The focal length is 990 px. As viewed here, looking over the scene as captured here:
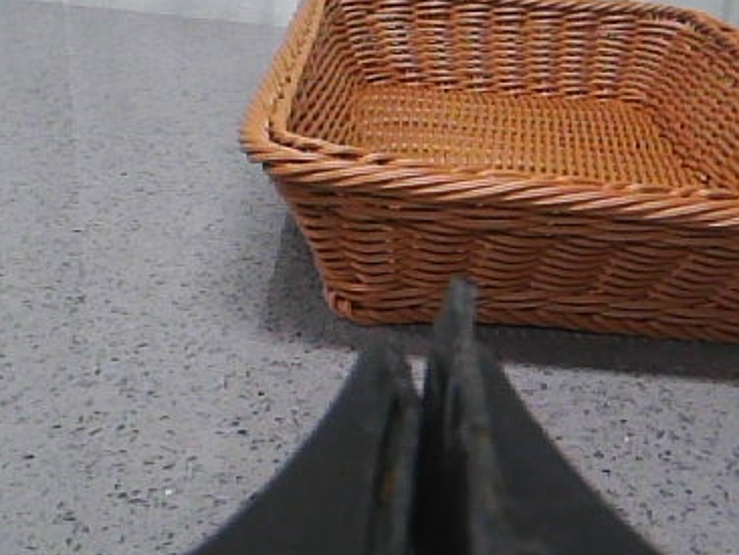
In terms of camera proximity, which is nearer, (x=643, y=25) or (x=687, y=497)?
(x=687, y=497)

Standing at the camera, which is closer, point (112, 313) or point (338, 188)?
point (338, 188)

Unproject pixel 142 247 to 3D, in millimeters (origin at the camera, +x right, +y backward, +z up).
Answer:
(-87, -387, 12)

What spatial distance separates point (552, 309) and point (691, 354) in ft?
0.174

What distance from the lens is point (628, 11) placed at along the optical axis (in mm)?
582

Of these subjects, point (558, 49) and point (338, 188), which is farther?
point (558, 49)

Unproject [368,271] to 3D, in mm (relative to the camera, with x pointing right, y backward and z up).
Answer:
(0, -323, 2)

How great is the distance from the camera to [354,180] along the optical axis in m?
0.286

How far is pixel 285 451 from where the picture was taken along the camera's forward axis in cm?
27.7

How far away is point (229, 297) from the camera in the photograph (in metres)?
0.355

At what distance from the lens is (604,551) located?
76 millimetres

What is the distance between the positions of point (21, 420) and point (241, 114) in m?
0.300

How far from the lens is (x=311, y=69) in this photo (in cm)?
43.6

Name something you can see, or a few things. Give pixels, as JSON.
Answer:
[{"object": "empty brown wicker basket", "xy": [594, 166]}]

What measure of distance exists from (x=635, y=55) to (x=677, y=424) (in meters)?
0.345

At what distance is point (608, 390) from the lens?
317mm

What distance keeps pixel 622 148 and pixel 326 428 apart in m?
0.442

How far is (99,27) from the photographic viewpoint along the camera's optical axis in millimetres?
716
